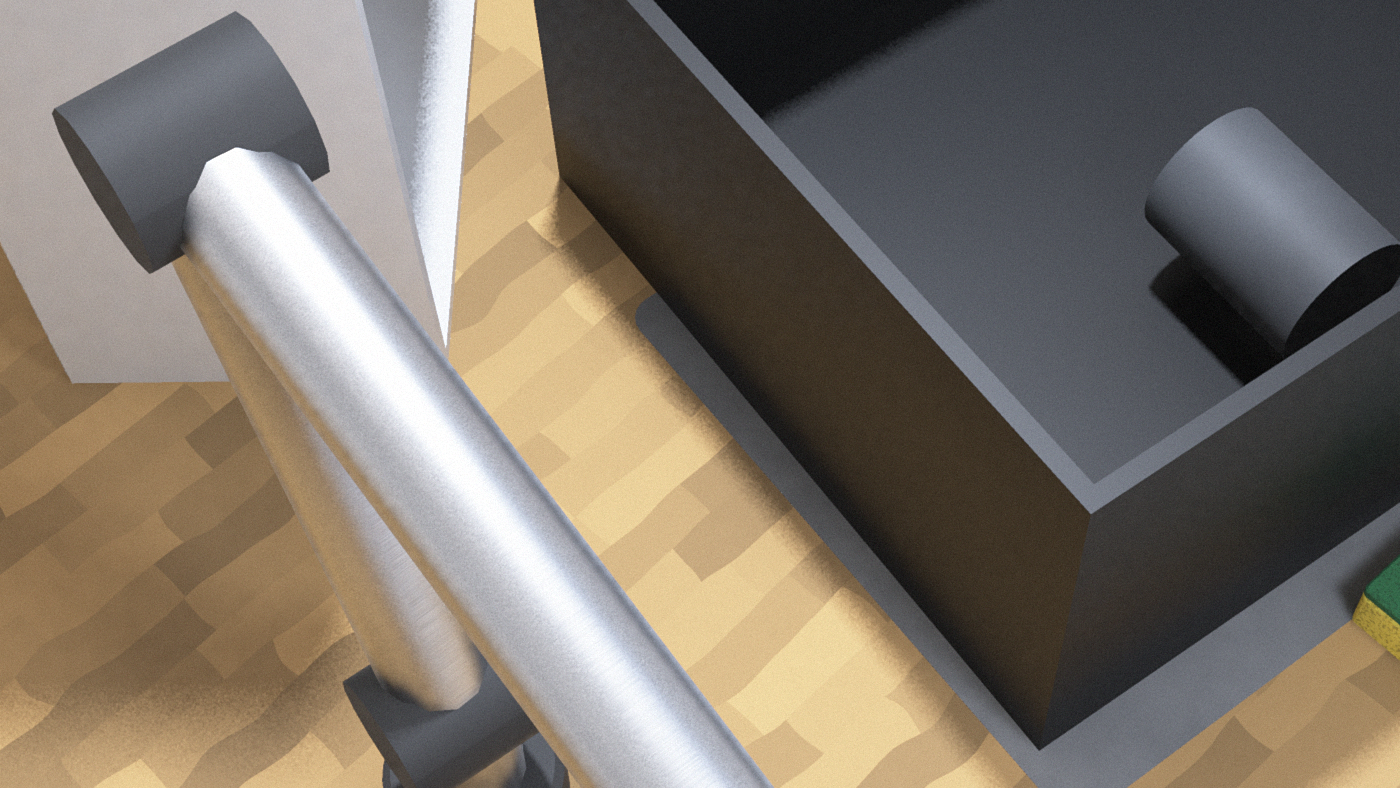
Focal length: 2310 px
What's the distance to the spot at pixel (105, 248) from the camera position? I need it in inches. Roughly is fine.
42 inches
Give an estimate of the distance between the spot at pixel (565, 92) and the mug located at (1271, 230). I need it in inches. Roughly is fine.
14 inches
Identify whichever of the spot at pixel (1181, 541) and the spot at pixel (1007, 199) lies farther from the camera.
the spot at pixel (1007, 199)
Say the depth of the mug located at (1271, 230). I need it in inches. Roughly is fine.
42 inches
